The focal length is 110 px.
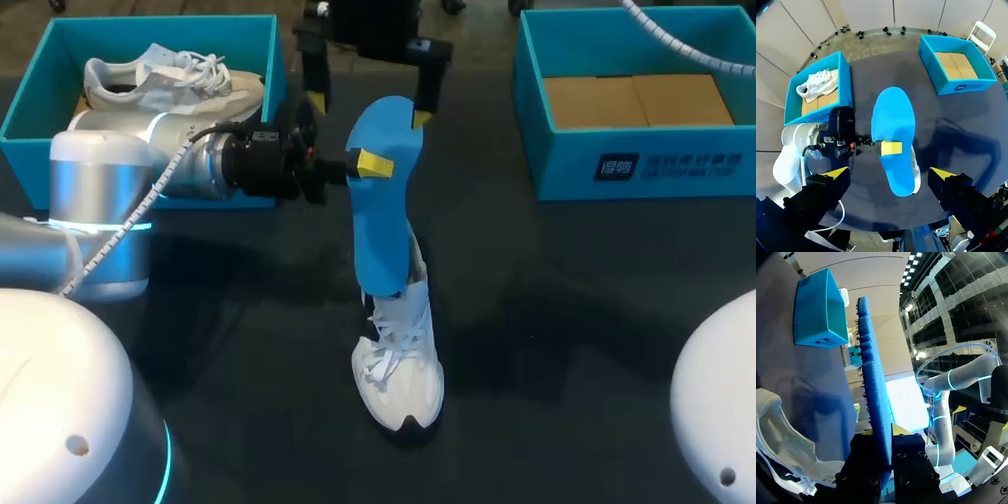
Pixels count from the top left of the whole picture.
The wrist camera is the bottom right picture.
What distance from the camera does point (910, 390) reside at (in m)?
2.070

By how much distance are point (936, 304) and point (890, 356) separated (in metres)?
4.160

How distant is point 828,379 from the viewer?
0.570 metres

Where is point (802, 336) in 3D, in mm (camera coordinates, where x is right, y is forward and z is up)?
(-263, 280, 136)

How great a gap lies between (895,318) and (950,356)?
3.617 metres

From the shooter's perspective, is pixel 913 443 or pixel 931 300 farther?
pixel 931 300

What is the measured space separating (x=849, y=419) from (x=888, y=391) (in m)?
1.356

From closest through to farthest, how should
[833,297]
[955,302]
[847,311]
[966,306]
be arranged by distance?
[833,297]
[847,311]
[966,306]
[955,302]

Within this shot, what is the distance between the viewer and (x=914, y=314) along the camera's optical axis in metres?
5.704

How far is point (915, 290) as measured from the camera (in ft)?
15.365

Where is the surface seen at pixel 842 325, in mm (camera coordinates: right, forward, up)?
(-253, 614, 328)

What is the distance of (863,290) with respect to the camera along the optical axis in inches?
69.74

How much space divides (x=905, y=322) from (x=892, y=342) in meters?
4.915

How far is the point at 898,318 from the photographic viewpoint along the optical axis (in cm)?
249.6

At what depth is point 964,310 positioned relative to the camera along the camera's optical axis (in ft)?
9.251

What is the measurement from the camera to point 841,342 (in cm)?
54.0

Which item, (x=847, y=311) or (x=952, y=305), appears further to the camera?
(x=952, y=305)
